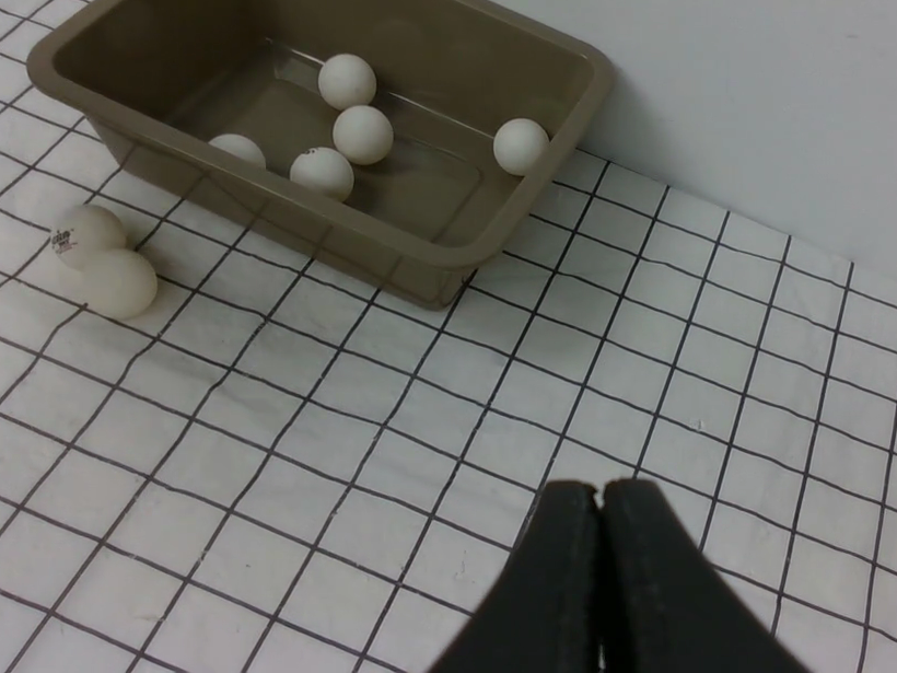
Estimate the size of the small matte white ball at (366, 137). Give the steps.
Real span ≈ 3.9 cm
Opposite edges: (342, 113), (385, 156)
Span in the image = √((385 - 342)² + (156 - 113)²) = 61 px
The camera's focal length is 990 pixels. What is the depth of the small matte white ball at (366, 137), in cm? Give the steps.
Depth = focal length × real span / span in the image = 990 × 3.9 / 61 = 63.3 cm
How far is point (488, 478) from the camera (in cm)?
55.9
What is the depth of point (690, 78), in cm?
66.1
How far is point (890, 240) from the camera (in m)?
0.690
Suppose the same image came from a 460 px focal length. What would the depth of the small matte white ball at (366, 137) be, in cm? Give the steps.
Depth = focal length × real span / span in the image = 460 × 3.9 / 61 = 29.4 cm
